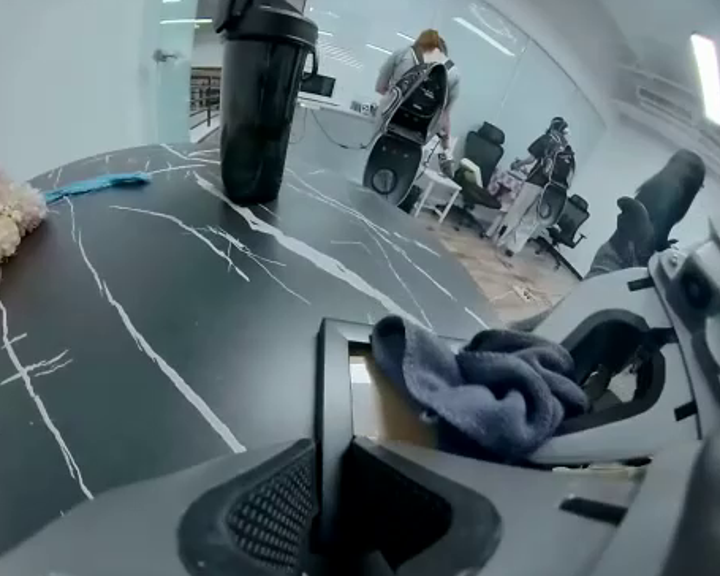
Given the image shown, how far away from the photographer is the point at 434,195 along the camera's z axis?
2444 millimetres

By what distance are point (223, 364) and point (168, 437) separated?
0.045 meters

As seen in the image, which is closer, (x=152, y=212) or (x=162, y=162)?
(x=152, y=212)

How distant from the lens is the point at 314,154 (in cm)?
194.6

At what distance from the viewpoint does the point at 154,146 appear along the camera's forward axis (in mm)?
324

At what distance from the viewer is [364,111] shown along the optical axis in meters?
1.836

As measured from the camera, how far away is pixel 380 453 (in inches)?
3.38

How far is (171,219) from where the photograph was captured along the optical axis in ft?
0.597

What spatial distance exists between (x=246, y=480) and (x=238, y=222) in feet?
0.697

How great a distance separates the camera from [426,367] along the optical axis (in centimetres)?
11.2

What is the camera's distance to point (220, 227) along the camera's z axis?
0.635ft

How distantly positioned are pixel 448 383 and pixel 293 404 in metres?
0.078

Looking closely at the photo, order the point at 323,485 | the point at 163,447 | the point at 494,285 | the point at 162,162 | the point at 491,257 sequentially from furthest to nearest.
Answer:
the point at 491,257 → the point at 494,285 → the point at 162,162 → the point at 323,485 → the point at 163,447

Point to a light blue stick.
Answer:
[95, 187]

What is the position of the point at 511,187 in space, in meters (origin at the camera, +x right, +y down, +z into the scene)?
(1.720, -1.152, 2.455)

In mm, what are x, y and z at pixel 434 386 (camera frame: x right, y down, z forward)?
(36, 46, 107)

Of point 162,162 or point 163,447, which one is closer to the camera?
point 163,447

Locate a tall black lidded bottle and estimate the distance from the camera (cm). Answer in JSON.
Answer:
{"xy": [261, 98], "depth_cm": 17.6}

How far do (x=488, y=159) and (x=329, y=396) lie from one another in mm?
3139
